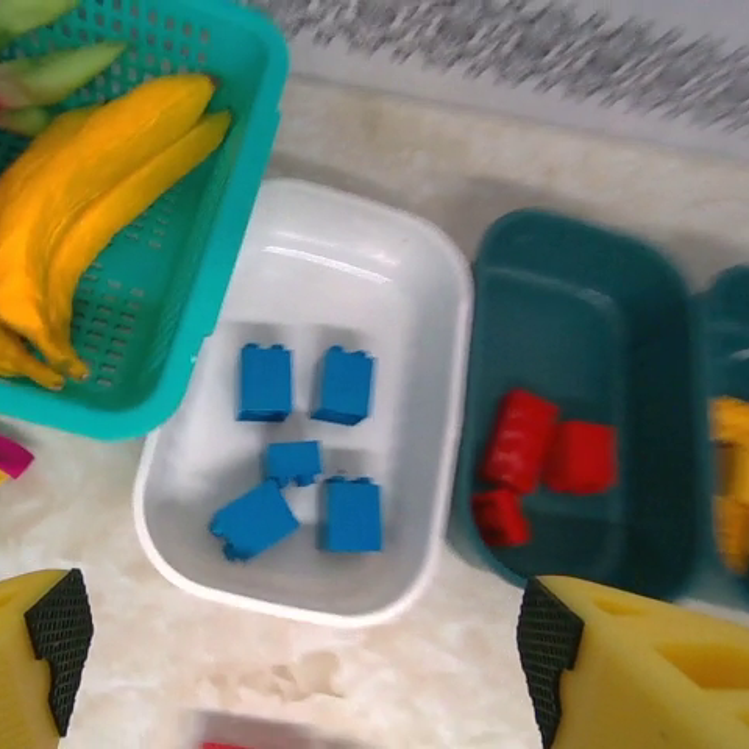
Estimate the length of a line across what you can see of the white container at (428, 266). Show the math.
Actual size ≈ 24.6 cm
Edge pixels: (260, 611), (376, 204)
Size in the image = √((376 - 260)² + (611 - 204)²) = 423 px
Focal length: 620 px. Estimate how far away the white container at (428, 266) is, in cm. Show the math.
Depth = focal length × actual size / size in the image = 620 × 24.6 / 423 = 36.1 cm
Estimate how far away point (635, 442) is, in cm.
43.1
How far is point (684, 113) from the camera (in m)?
0.500
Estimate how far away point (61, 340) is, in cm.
32.9
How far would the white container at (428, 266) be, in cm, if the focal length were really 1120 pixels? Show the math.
Depth = focal length × actual size / size in the image = 1120 × 24.6 / 423 = 65.1 cm
